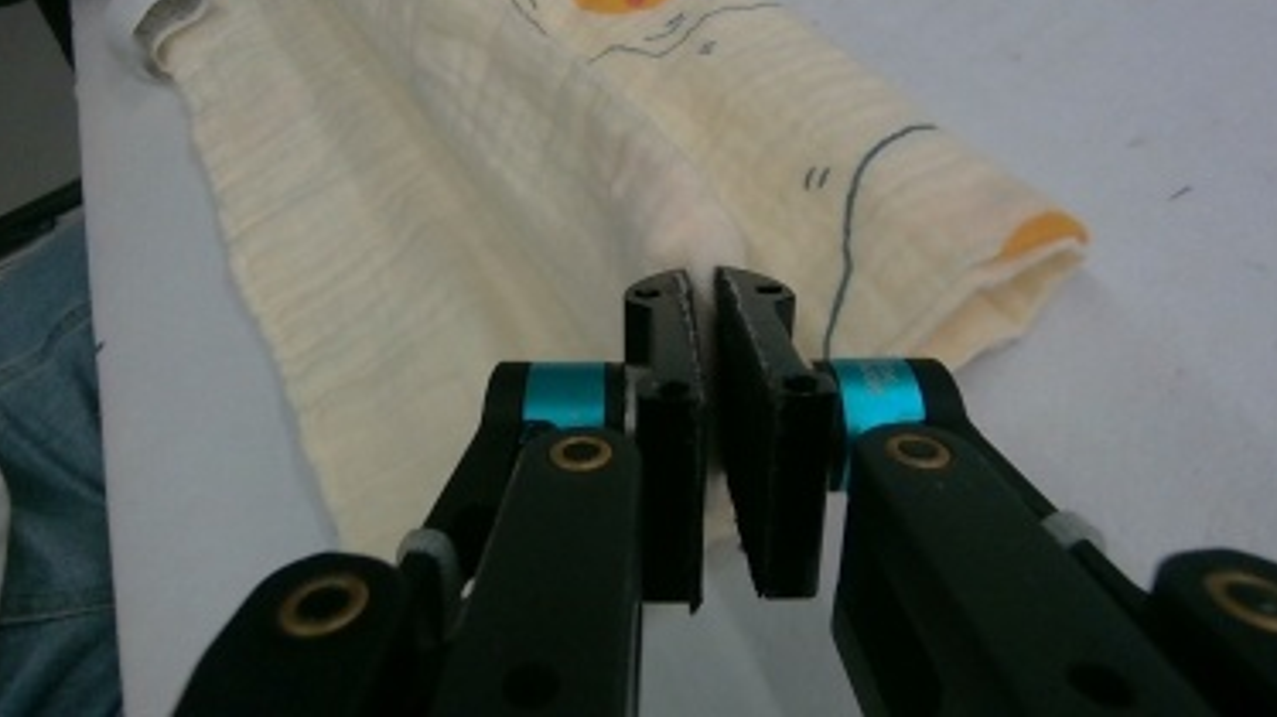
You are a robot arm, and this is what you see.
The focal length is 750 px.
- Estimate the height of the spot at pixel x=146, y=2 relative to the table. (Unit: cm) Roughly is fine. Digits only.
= 2
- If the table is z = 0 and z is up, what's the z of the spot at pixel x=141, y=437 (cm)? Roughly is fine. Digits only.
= 0
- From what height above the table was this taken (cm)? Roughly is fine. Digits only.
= 13
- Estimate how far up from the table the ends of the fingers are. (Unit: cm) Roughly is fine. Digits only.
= 3
